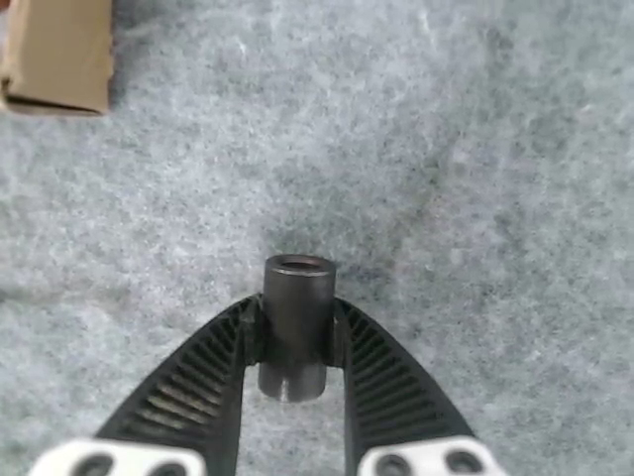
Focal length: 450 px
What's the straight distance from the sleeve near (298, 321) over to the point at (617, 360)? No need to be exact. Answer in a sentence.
I'd say 98 mm.
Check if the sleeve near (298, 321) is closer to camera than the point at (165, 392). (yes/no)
no
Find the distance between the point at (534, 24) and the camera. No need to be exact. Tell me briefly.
About 117 mm.
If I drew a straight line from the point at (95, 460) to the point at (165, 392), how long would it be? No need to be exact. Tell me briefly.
Best guess: 19 mm.
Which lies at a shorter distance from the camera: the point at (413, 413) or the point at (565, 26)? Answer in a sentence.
The closer one is the point at (413, 413).
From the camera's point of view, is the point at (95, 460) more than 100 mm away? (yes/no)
no
